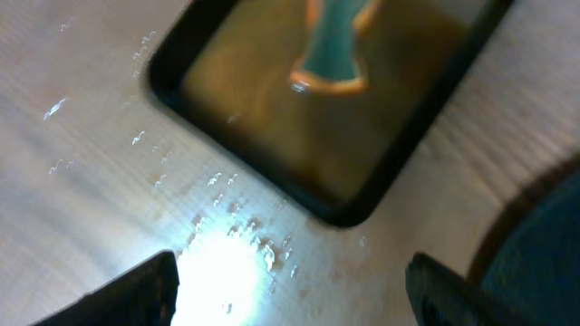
For the next grasp on the tray at (327, 143), shift left or shift right?
A) right
B) left
Answer:
A
How far does the hand have to reach forward to get level with the tray at (327, 143)?
A) 15.0 cm
B) 26.3 cm
Answer:
A
